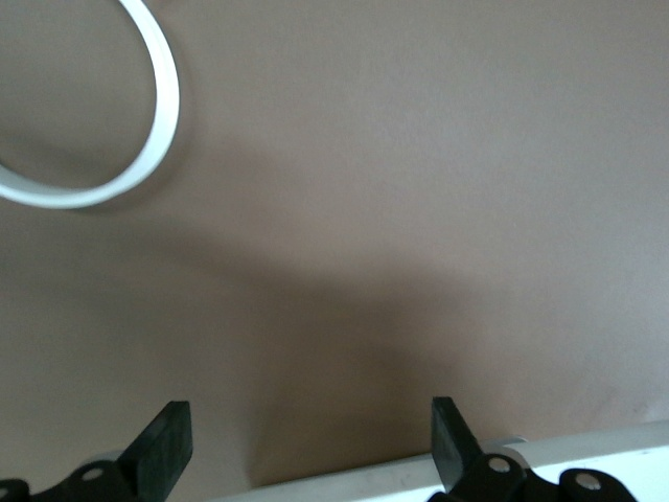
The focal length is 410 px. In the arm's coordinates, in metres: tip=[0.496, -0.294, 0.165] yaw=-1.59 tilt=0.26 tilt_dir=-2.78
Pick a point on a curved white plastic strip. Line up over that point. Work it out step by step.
Curved white plastic strip: at (150, 161)
Spot straight below the gripper: (303, 263)
Error right in the picture ≈ -0.102 m
Error up in the picture ≈ 0.085 m
Picture right, in the arm's axes = (cos(yaw), sin(yaw)) = (cos(-1.59), sin(-1.59)) = (-0.019, -1.000)
Picture up, in the arm's axes = (-sin(yaw), cos(yaw)) = (1.000, -0.019)
Move = error right * picture right + error up * picture up = -0.102 * (-0.019, -1.000) + 0.085 * (1.000, -0.019) = (0.087, 0.100) m
Goal = tip + move = (0.496, -0.294) + (0.087, 0.100) = (0.583, -0.194) m
Distance to move = sqrt(0.087^2 + 0.100^2) = 0.133 m
Lined up already (within 0.02 m)? 0.133 >= 0.02, so no
